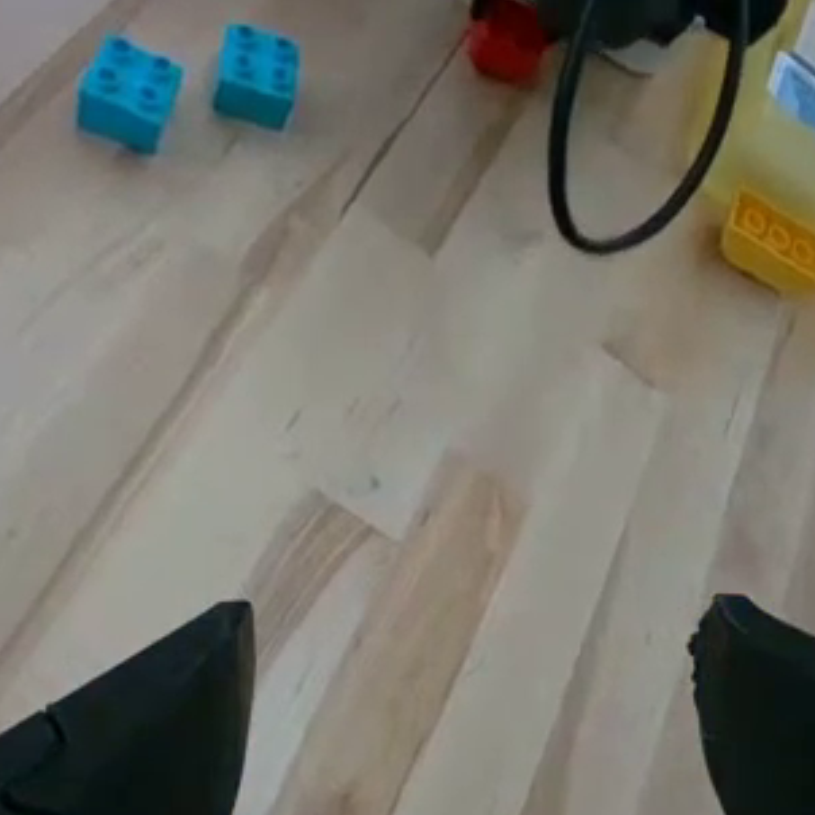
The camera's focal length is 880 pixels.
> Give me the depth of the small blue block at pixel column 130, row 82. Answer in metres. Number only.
0.338
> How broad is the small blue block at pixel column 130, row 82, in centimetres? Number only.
3.3
